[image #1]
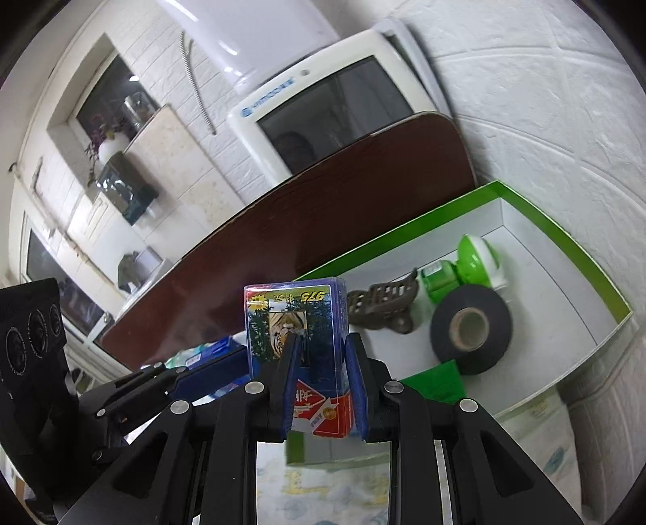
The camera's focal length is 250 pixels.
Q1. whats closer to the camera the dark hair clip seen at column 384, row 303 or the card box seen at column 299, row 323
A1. the card box

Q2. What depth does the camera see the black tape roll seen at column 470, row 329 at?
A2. 17.5 cm

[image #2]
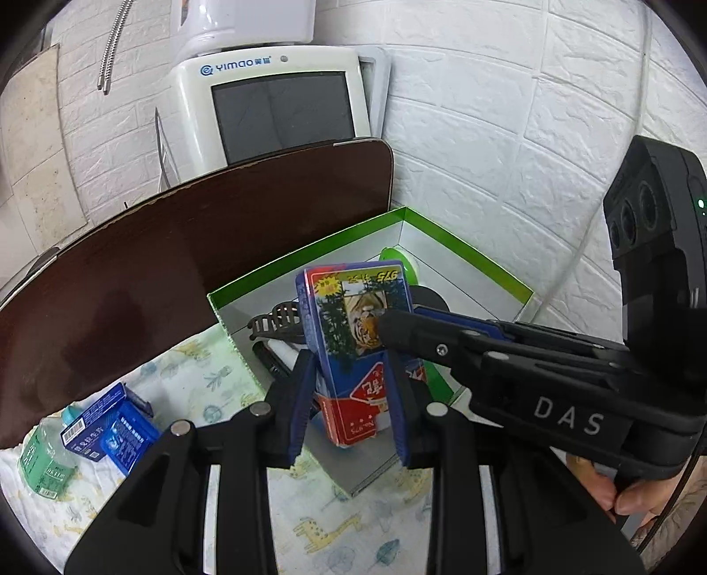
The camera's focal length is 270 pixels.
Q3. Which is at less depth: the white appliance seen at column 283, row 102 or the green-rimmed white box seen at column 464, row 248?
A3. the white appliance

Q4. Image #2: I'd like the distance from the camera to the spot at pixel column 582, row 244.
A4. 19.5 cm

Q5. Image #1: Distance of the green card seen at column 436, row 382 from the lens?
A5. 16.3 cm

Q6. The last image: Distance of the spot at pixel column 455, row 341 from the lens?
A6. 9.6 cm

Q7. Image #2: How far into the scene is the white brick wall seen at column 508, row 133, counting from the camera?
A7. 20.5 cm

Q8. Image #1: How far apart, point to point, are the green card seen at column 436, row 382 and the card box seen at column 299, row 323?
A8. 12.0 cm

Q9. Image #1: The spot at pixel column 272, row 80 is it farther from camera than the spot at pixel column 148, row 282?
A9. no

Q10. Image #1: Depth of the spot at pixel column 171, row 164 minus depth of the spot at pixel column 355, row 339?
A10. 56.0 cm

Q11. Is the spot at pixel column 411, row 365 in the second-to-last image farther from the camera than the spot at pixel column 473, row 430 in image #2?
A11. yes

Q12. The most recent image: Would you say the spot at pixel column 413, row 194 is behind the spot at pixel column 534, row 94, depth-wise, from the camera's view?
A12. yes

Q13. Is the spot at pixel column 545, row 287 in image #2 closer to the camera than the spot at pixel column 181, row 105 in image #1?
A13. yes

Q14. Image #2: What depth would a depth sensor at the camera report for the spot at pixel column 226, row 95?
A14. 18.3 cm

